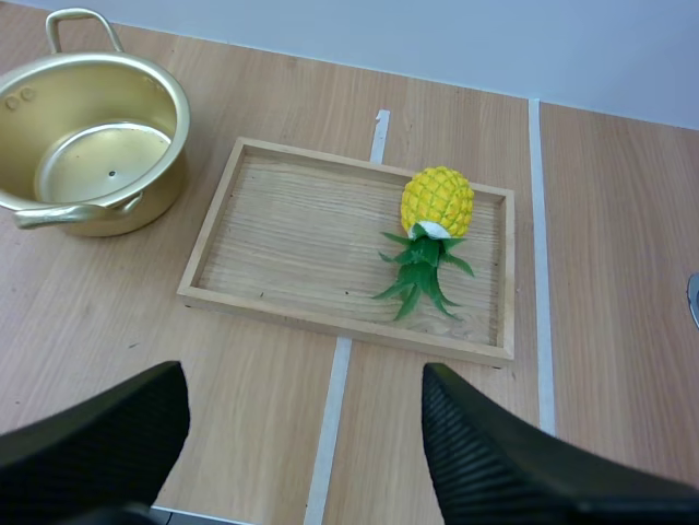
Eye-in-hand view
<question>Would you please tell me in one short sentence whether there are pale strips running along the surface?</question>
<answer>Yes, pale strips run along the surface.</answer>
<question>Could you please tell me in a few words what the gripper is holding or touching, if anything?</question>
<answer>Nothing at all</answer>
<question>how far is the tabletop seen at (132, 317) from point (137, 173) in real life
(Unit: inches) Number only.</question>
<answer>5.2</answer>
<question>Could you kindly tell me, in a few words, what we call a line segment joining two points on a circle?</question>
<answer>A chord</answer>
<question>Estimate depth: point (201, 34). (Unit: inches) Number only.</question>
<answer>18.5</answer>
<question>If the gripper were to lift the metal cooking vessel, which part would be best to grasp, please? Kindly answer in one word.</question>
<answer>Handle</answer>
<question>what depth is the tabletop seen at (132, 317) at
(Unit: inches) Number only.</question>
<answer>13.1</answer>
